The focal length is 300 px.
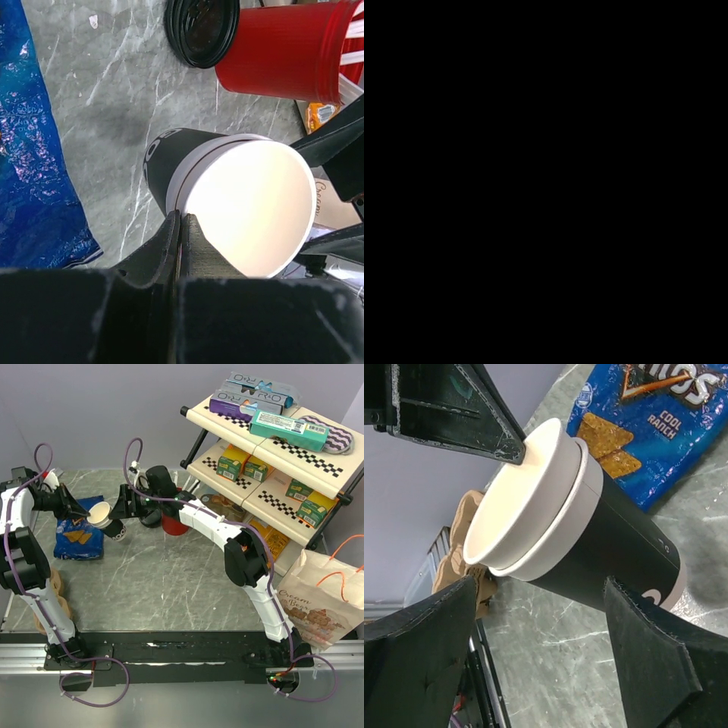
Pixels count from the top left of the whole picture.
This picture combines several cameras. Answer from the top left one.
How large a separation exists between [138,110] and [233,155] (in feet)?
0.632

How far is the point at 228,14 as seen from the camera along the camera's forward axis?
33.3 centimetres

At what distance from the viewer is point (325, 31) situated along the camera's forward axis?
0.283 m

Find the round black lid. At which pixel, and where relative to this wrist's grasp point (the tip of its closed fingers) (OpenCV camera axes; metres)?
(201,30), offset (0.020, -0.183, 0.171)

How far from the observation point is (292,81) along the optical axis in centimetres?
32.7

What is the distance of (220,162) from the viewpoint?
0.142m

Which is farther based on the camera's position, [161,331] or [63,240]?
[63,240]

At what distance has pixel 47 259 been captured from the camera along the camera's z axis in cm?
23.9

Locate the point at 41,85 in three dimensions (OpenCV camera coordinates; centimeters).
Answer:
(-10.1, -7.0, 22.0)

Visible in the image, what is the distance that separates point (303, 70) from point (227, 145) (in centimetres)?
21.5

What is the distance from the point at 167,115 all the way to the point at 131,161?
6.9 cm

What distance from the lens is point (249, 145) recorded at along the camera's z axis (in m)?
0.148

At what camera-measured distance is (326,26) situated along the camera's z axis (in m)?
0.282

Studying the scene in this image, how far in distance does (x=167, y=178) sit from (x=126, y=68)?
0.165 metres

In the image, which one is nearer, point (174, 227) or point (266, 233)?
point (174, 227)

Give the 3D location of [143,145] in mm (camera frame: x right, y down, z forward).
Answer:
(-42, -41, 332)

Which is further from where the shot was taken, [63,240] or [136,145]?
[136,145]

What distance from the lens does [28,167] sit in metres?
0.229
